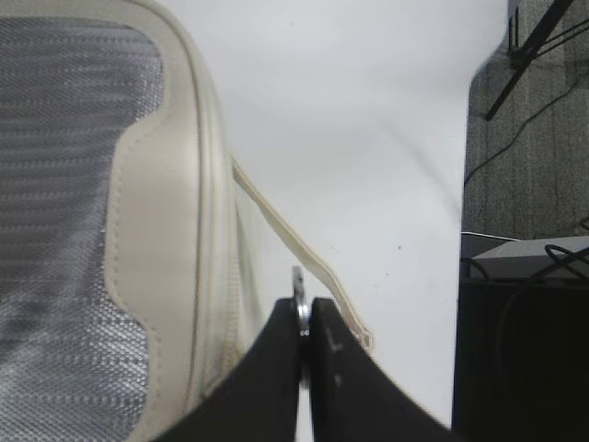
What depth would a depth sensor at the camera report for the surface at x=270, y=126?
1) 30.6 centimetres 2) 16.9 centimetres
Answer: 1)
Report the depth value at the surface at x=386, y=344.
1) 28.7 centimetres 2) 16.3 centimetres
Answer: 1)
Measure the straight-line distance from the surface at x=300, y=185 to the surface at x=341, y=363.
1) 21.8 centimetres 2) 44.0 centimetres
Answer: 1)
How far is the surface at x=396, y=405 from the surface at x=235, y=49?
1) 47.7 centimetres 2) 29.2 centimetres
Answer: 2)
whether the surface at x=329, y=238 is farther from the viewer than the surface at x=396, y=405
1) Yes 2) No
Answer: 1)
